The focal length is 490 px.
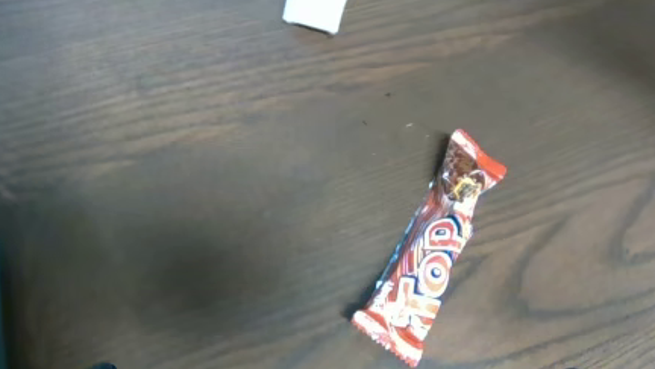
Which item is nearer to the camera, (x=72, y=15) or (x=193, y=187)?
(x=193, y=187)

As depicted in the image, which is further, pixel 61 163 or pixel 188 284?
pixel 61 163

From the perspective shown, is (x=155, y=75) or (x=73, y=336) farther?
(x=155, y=75)

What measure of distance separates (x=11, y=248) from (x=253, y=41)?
0.257m

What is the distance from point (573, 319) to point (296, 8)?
36.3 cm

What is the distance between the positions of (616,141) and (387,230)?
9.26 inches

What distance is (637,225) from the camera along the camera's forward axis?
1.302 ft

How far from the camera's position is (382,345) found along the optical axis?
32.5 centimetres

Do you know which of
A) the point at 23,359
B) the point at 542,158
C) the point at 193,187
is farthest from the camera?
the point at 542,158

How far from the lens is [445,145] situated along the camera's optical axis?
418 mm

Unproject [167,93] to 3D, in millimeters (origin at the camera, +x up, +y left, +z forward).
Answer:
(75, 133, 419)

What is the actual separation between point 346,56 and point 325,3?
2.67 inches

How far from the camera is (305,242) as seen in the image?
0.362 meters

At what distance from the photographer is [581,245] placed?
0.383 metres

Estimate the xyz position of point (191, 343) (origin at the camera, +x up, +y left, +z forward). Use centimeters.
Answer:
(-10.5, 8.9, 31.9)

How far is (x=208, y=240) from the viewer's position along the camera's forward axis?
14.02 inches

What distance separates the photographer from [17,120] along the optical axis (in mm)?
394

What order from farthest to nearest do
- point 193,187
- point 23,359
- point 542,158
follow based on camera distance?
point 542,158
point 193,187
point 23,359

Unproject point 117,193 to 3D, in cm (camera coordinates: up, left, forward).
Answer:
(-0.7, 15.6, 36.9)

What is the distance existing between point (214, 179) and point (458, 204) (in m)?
0.191

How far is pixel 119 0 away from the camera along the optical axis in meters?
0.467

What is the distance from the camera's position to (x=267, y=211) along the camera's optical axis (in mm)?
372

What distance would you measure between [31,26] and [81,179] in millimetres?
169
